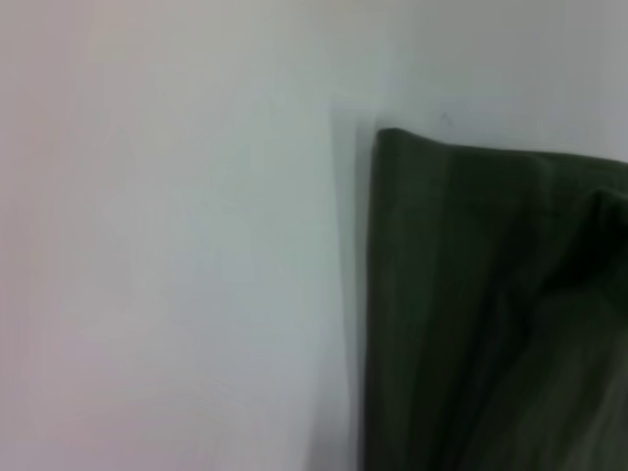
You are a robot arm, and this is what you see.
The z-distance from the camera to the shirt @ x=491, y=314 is 20.6 cm.
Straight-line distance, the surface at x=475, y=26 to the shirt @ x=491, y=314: 10.4 cm.
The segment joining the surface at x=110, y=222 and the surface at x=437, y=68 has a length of 12.3 cm.
